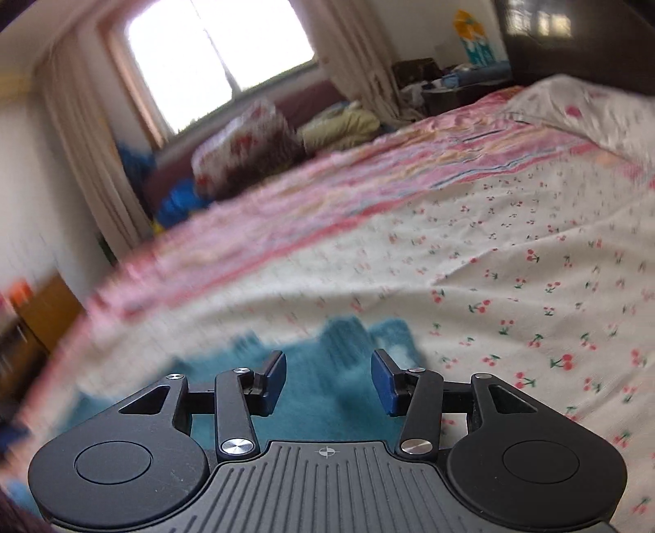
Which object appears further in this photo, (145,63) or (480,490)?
(145,63)

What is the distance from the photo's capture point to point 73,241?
1648 mm

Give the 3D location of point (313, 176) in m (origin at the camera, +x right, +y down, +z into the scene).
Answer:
(-0.039, -0.288, 0.788)

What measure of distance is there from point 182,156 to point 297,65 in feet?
3.294

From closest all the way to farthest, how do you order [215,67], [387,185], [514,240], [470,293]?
[470,293], [514,240], [387,185], [215,67]

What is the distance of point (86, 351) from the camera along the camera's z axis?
45.1 centimetres

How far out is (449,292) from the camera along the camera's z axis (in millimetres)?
256

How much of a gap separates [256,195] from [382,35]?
1556 mm

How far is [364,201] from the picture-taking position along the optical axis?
0.510 metres

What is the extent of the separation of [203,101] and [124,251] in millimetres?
1257

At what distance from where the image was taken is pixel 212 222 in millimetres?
896

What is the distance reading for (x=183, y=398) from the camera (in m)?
0.075

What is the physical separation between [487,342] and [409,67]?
1.899 metres

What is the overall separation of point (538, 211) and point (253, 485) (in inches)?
16.18

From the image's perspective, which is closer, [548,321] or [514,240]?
[548,321]

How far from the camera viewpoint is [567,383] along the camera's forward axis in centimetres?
14.8

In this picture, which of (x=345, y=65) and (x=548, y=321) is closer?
(x=548, y=321)

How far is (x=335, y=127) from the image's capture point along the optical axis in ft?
4.345

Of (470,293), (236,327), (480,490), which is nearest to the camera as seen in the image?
(480,490)

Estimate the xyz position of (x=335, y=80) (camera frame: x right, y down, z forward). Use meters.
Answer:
(0.043, -1.259, 1.594)

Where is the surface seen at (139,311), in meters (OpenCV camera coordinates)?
(-0.398, 0.059, 0.557)

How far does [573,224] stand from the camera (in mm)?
269

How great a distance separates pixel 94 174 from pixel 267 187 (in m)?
1.715
